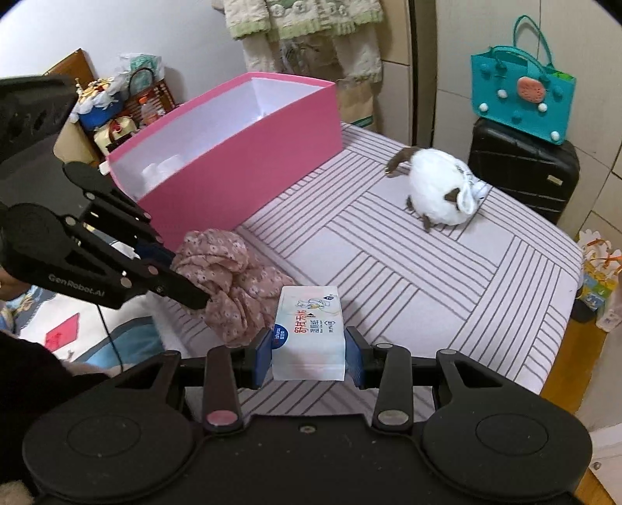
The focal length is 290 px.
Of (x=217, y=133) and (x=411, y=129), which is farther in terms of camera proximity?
(x=411, y=129)

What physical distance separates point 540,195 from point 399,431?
2.948ft

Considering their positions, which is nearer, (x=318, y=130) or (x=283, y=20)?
(x=318, y=130)

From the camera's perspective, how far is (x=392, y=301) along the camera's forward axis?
10.12 inches

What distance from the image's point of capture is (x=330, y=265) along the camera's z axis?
29.1 centimetres

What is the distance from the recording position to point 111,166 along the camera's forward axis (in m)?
0.324

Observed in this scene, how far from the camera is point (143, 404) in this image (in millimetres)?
56

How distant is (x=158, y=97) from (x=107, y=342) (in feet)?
3.223

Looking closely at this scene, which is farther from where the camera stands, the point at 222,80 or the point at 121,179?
the point at 222,80

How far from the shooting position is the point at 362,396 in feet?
0.698

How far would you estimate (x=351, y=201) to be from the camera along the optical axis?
0.339 m

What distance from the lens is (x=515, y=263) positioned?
252 mm

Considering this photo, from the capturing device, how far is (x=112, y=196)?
0.176 m

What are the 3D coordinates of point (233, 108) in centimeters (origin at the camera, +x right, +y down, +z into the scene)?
(-12.8, -28.4, 44.3)

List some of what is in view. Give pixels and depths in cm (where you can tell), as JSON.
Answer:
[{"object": "black suitcase", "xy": [521, 167], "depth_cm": 60.7}, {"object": "teal bag", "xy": [523, 84]}, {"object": "white tissue pack", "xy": [309, 332], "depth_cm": 14.8}]

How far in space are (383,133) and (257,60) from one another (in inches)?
29.73

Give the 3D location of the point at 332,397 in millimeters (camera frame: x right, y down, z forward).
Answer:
(21, 103, 217)

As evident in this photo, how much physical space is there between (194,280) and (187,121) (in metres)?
0.348
